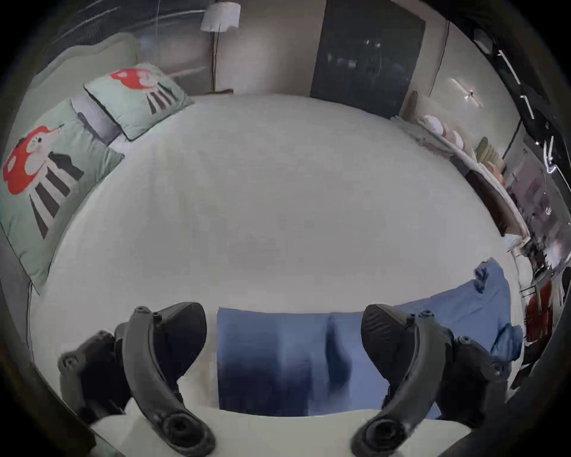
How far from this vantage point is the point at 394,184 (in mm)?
309

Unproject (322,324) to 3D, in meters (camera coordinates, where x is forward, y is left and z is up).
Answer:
(0.144, -0.035, -0.094)

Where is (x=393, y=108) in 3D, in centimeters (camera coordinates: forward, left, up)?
(184.9, -166.8, 186.2)

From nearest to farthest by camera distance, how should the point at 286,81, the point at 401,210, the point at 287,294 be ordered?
the point at 287,294 → the point at 401,210 → the point at 286,81

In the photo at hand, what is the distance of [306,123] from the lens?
454mm

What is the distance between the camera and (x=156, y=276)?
151 millimetres

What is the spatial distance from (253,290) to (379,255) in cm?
16.3

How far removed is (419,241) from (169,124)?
75.5 cm

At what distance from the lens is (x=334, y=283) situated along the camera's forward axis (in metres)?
0.173

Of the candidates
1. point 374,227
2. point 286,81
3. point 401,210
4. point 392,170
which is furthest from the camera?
point 286,81

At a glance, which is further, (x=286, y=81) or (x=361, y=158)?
(x=286, y=81)

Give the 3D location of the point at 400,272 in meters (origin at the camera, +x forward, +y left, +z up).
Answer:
(0.186, -0.152, -0.059)

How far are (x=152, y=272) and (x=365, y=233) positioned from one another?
278 mm

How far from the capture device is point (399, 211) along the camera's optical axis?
10.16 inches

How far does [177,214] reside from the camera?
205 mm

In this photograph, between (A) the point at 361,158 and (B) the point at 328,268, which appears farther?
(A) the point at 361,158

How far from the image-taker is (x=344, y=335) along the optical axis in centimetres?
13.7

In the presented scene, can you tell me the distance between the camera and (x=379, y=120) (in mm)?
698

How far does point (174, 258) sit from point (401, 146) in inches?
28.82

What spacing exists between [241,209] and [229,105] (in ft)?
1.950

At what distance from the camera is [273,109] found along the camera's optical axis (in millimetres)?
531

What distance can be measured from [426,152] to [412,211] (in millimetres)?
588
